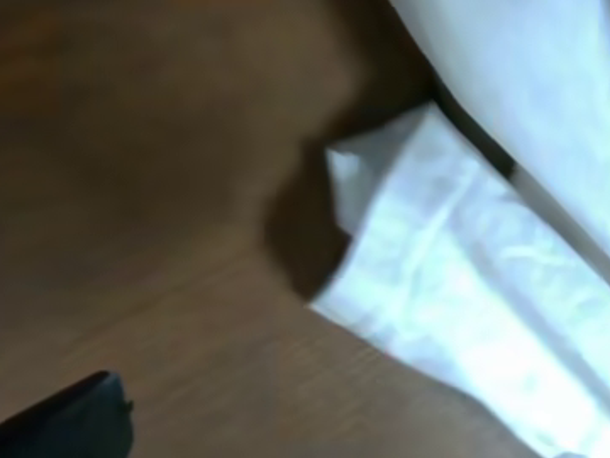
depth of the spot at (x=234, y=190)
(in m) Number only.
0.166
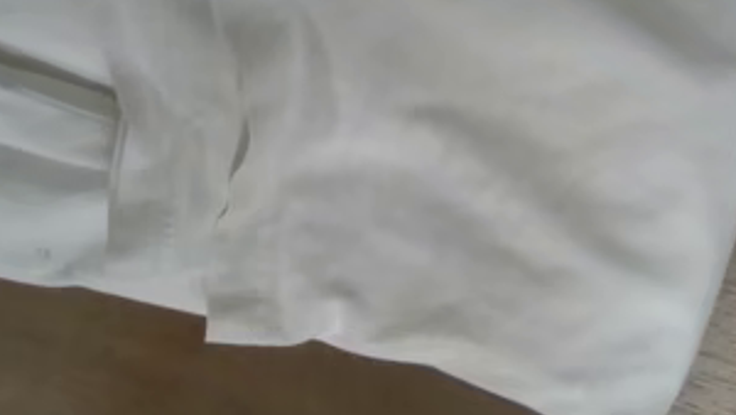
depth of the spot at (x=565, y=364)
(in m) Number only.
0.228
